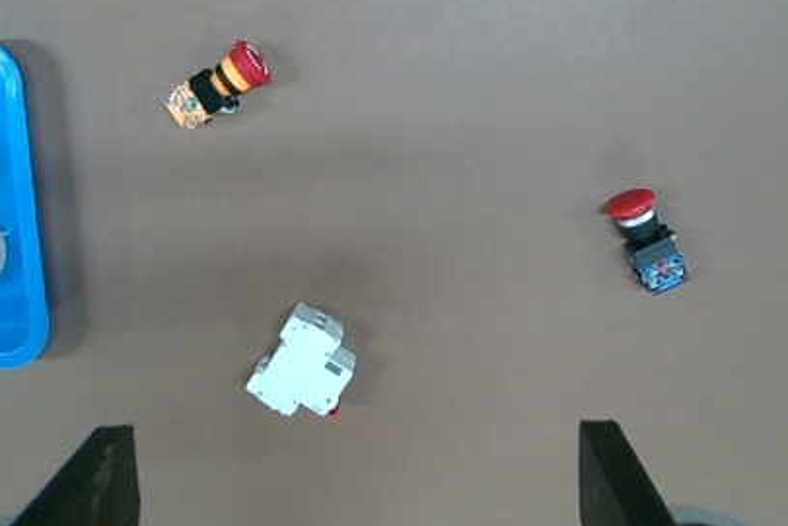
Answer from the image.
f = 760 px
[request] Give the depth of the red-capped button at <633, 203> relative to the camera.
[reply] approximately 57.1 cm
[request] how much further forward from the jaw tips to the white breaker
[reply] approximately 41.6 cm
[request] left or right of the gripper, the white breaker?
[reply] left
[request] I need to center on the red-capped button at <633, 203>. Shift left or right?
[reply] right
